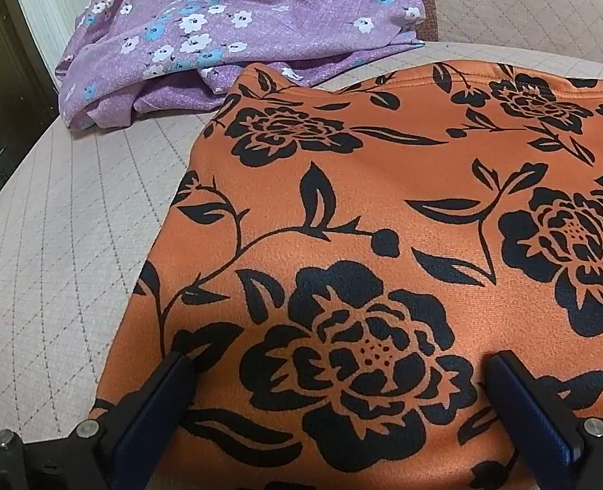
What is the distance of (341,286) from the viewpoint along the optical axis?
119 mm

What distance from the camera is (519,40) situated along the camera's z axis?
339mm

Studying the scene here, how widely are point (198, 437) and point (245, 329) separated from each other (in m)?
0.042

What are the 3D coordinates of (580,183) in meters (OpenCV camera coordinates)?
(0.141, -0.033, 0.131)

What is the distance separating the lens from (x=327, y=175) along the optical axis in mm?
151

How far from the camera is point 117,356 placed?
117mm

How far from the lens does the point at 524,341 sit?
96mm

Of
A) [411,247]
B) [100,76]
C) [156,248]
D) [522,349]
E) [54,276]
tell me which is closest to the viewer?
[522,349]

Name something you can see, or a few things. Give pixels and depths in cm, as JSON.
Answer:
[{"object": "pale sofa seat", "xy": [59, 235], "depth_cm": 22.8}, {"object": "crumpled purple floral garment", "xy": [239, 17], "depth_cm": 28.1}]

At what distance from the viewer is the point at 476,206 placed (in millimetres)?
130

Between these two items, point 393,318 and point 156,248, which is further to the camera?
point 156,248

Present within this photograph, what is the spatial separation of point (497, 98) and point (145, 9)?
1.561 feet

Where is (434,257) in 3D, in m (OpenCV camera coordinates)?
(0.048, 0.004, 0.118)

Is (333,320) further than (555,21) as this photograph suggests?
No

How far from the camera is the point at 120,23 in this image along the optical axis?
42.8cm

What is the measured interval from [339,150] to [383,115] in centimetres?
5.6

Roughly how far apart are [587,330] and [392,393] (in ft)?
0.252

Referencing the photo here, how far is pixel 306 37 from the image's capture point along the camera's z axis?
0.291 metres
